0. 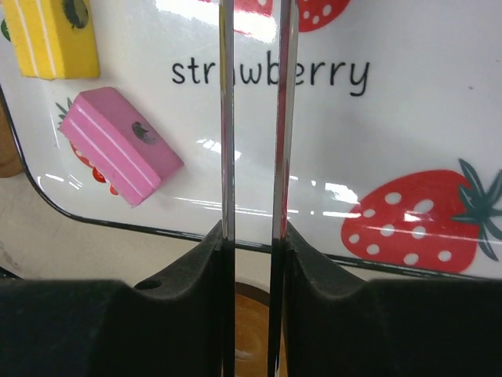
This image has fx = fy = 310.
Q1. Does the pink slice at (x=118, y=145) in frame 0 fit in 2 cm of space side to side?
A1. no

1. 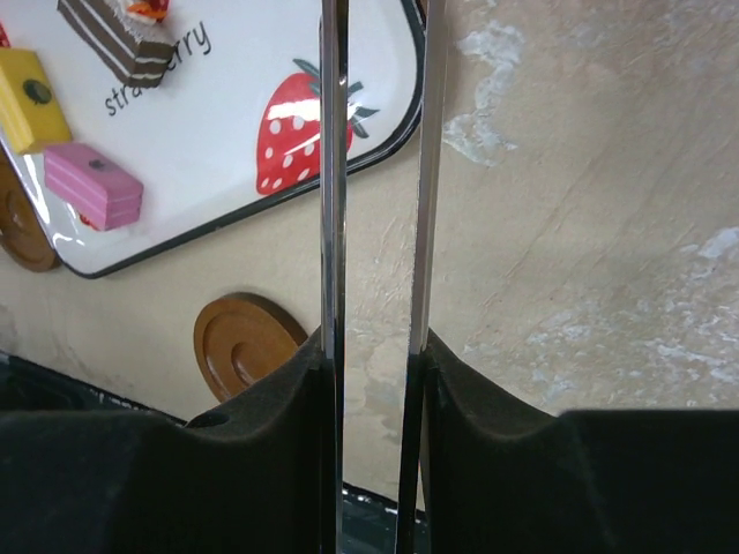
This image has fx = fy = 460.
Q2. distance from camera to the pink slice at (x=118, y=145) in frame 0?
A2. 17.4 cm

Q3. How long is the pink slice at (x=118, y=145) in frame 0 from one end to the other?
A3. 6.7 cm

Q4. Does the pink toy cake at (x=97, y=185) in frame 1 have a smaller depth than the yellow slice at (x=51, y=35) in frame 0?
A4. no

